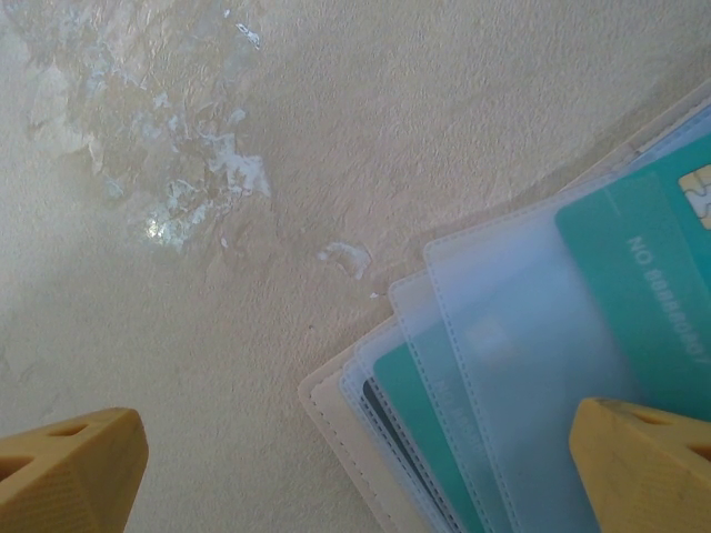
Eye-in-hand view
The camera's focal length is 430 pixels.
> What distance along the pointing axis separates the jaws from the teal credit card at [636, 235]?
1.3 centimetres more.
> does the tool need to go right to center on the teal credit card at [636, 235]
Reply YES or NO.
YES
